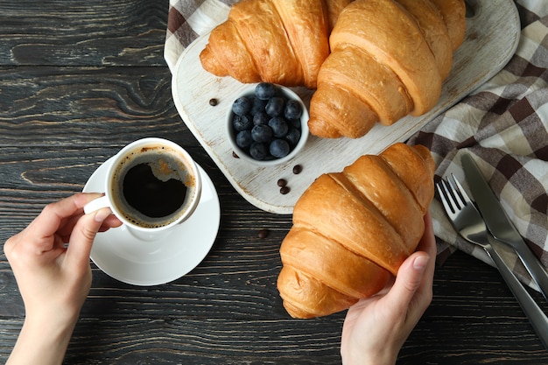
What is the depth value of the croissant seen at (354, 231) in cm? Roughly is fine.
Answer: 61 centimeters
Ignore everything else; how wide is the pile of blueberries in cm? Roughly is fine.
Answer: 7 centimeters
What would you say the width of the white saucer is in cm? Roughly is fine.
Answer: 13 centimeters
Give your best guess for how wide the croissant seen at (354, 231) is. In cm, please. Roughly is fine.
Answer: 10 centimeters
